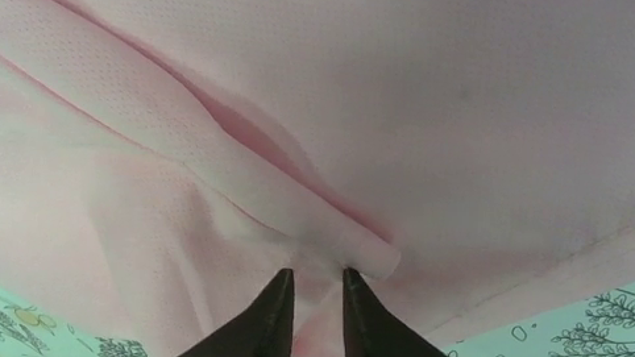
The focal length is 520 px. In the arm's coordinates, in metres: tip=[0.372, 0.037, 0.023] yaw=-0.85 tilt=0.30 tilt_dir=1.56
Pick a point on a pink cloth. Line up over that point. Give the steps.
Pink cloth: at (469, 98)
Spot straight below the gripper: (322, 262)
Offset right in the picture ≈ 0.033 m
Offset up in the picture ≈ 0.056 m
Picture right, in the arm's axes = (cos(yaw), sin(yaw)) = (cos(-0.85), sin(-0.85)) = (0.660, -0.751)
Picture up, in the arm's axes = (-sin(yaw), cos(yaw)) = (0.751, 0.660)
Move = offset right × picture right + offset up × picture up = 0.033 × (0.660, -0.751) + 0.056 × (0.751, 0.660) = (0.064, 0.012) m
Target = tip + move = (0.372, 0.037) + (0.064, 0.012) = (0.436, 0.049) m
Distance to move = √(0.064² + 0.012²) = 0.065 m
Already lined up (within 0.02 m)? 0.065 ≥ 0.02, so no
